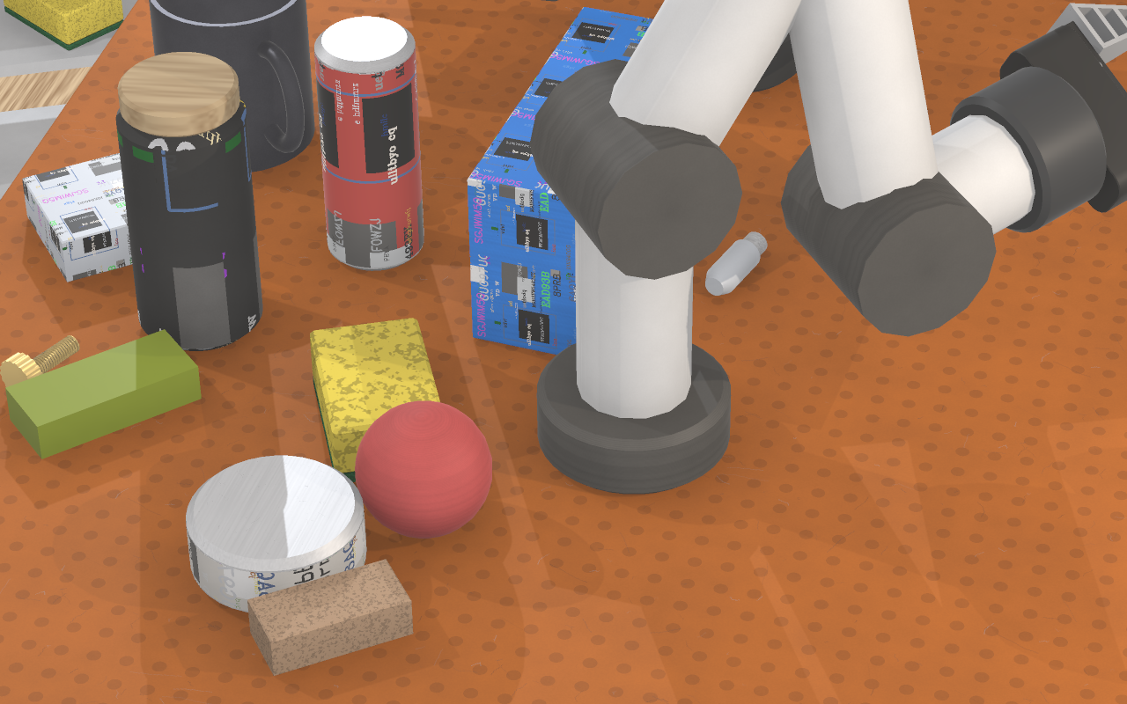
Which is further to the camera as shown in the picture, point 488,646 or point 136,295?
point 136,295

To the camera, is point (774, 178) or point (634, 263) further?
point (774, 178)

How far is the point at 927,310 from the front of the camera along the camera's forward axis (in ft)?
4.935

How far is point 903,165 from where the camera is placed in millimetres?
1477

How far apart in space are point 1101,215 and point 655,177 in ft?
1.288

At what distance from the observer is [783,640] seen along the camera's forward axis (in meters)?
1.473

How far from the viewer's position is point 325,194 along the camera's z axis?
169.9cm

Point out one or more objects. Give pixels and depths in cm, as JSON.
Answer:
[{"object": "sponge", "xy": [366, 380], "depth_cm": 157.8}, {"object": "jar", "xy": [189, 200], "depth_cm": 159.1}]

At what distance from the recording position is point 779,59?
184.1cm

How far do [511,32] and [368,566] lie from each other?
520 mm

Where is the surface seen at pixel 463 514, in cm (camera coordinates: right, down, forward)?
(-4.8, 7.8, 150.7)

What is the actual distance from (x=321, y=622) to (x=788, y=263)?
0.391 meters

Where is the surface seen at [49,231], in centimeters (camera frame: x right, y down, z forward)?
(-28.0, -6.5, 171.1)

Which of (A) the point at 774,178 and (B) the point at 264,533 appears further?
(A) the point at 774,178

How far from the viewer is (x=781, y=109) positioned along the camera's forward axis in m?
1.836

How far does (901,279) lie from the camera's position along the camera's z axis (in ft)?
4.873

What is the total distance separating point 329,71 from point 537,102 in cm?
11.1

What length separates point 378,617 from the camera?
1.463m
